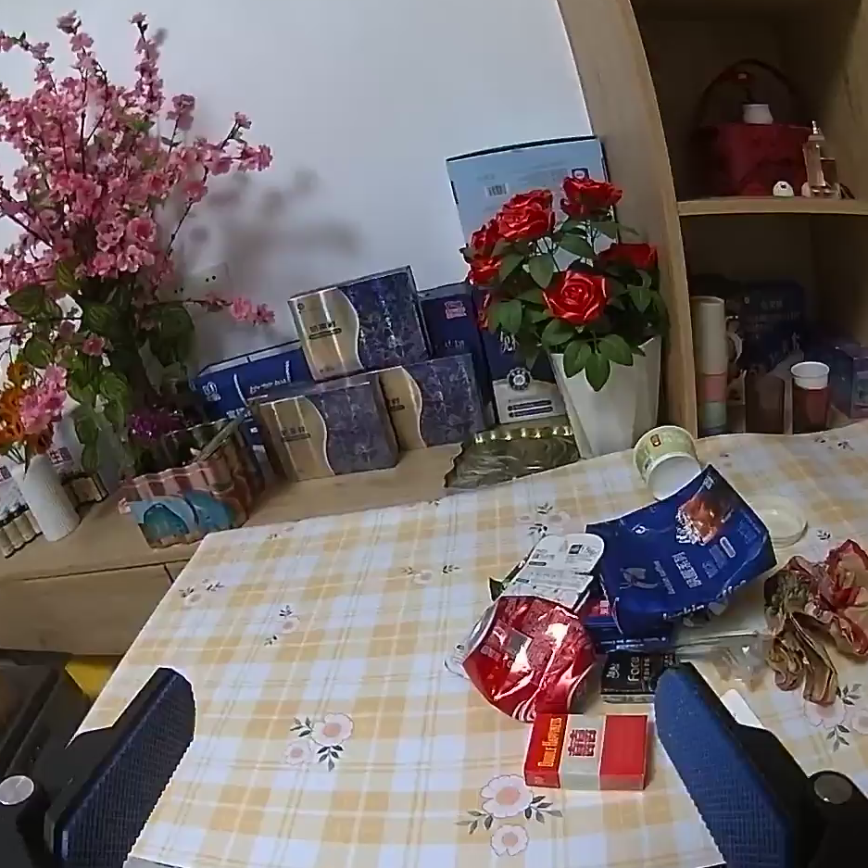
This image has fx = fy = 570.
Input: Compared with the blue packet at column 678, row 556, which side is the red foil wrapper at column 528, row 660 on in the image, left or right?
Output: left
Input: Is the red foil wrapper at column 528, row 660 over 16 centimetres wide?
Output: nope
